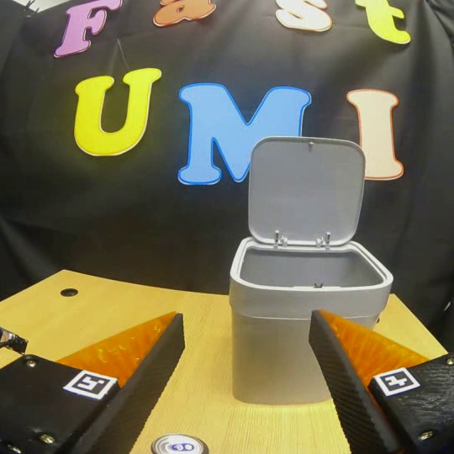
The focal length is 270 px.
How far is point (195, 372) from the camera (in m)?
0.387
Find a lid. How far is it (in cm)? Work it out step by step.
Location: (307, 190)
Edge pixels: (248, 189), (363, 193)
Size in pixels = √((363 − 248)² + (193 − 189)²) = 115 px
Real size ≈ 19.6 cm
Depth = focal length × real size ÷ size in pixels = 270 × 19.6 ÷ 115 = 46.0 cm
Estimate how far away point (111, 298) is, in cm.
59.3
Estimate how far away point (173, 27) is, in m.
0.621
